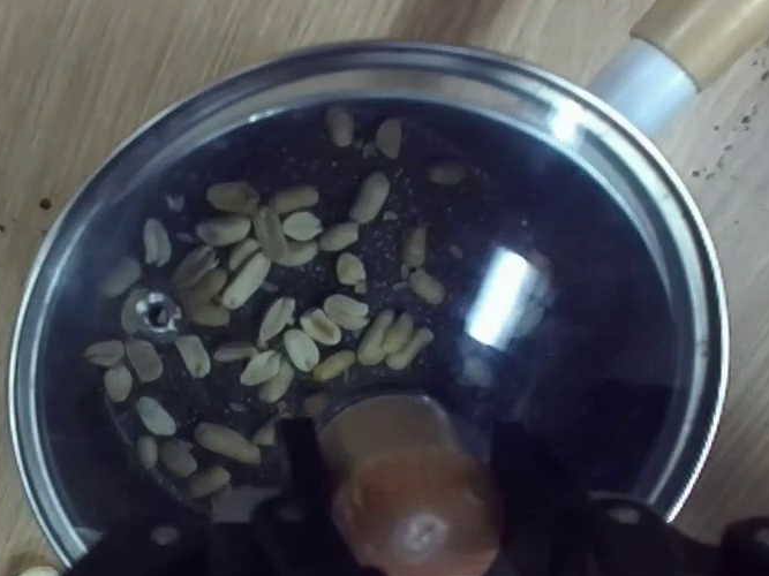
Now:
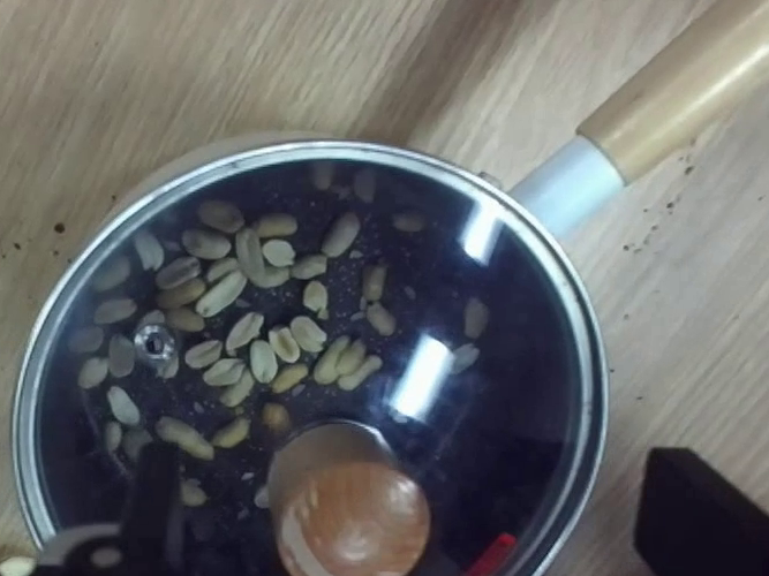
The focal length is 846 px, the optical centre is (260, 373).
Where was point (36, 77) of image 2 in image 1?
[2, 36]
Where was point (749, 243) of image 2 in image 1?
out of view
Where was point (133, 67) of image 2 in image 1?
[108, 14]
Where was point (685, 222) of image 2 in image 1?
[766, 137]
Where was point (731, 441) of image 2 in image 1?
out of view
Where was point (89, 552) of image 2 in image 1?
on the gripper
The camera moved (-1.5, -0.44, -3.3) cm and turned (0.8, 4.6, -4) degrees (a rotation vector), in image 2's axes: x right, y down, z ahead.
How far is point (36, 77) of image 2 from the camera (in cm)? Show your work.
Match in image 1: (2, 36)
Lens distortion: small
Without the rotation = (2, 36) rotated by (-0.8, -4.6, 4) degrees = (-48, 21)
Parallax in x = -48 - 36 = -84 px
Pixels from centre = -48 - 260 = -308 px
Depth = (focal length · move right - pixels from centre · move ahead) / parallax = (846 · (-1.5) - (-308) · (-3.3)) / (-84) = (-1269 - 1016.4) / (-84) = -2285.4 / (-84) = 27.2 cm
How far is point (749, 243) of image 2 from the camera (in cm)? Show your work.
Match in image 1: out of view, so can't triangulate
Estimated depth ≈ 32.3 cm
